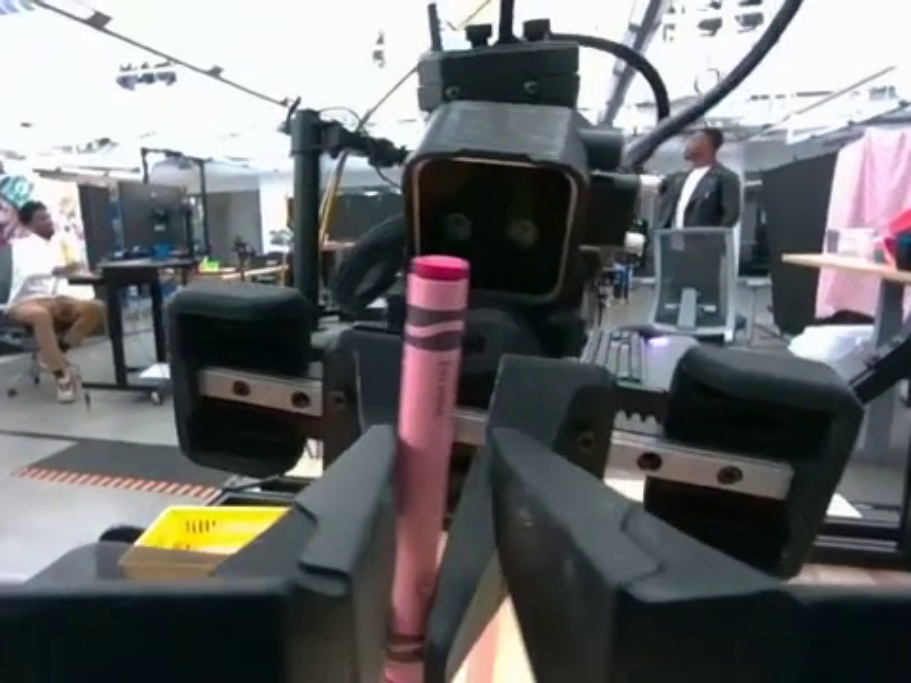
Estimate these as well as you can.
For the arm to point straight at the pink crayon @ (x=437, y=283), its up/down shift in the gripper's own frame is 32 mm up.
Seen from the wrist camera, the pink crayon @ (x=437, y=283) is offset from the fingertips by 3 mm to the left.
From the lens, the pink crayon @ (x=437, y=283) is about 94 mm away.
